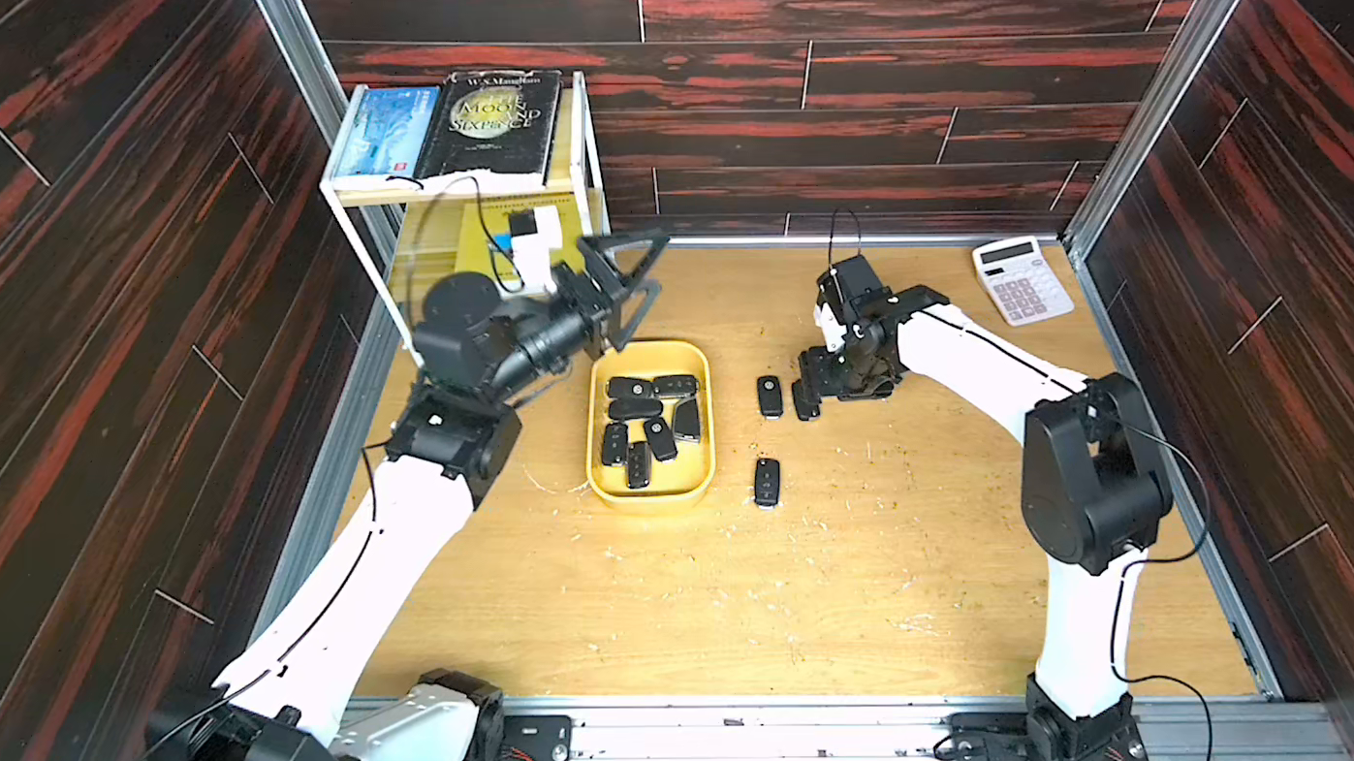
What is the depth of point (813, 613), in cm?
85.0
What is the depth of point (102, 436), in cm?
65.9
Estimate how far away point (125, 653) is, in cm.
68.4
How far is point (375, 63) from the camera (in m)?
0.986
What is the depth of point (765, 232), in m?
1.259
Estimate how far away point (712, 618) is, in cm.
84.8
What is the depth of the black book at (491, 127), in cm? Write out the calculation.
Edges: (429, 127), (553, 127)
True size ≈ 15.3 cm
Size in pixels = 553 − 429 = 124 px
Focal length ≈ 710 px
Distance from the camera = focal length × true size ÷ size in pixels = 710 × 15.3 ÷ 124 = 87.6 cm
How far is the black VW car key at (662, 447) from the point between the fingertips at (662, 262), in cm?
38.3
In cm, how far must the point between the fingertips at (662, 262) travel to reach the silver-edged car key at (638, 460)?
37.9
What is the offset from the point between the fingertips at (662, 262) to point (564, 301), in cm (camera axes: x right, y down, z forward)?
-8.1, 3.8, -5.6
